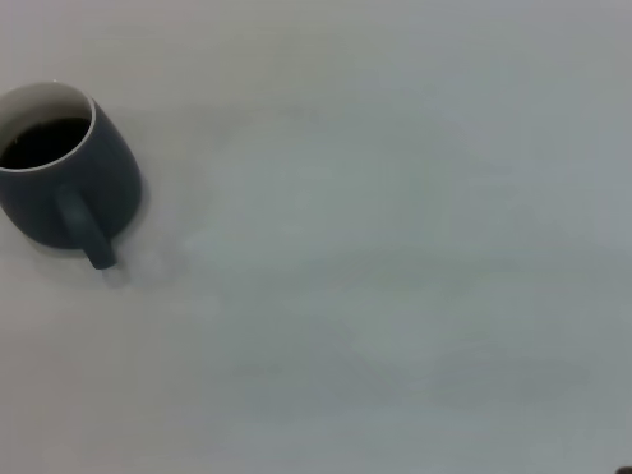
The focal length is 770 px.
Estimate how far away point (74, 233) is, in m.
0.50
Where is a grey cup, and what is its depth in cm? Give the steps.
Pixel: (65, 169)
Edge pixels: (71, 87), (71, 249)
Span in the image = 249 − 87 = 162 px
True span ≈ 10.8 cm
Distance from the camera = focal length × true span ÷ span in the image = 770 × 10.8 ÷ 162 = 51.3 cm
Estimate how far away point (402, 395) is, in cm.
49.9
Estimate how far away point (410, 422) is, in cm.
49.0
